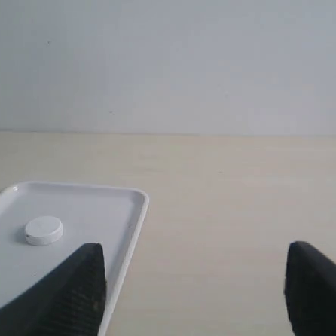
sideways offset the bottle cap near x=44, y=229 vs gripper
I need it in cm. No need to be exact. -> left by 16cm
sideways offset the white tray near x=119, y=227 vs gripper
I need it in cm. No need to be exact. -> left by 9cm
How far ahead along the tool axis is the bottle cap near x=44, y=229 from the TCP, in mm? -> 269mm
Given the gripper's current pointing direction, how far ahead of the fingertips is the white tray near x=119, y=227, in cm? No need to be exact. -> 30cm
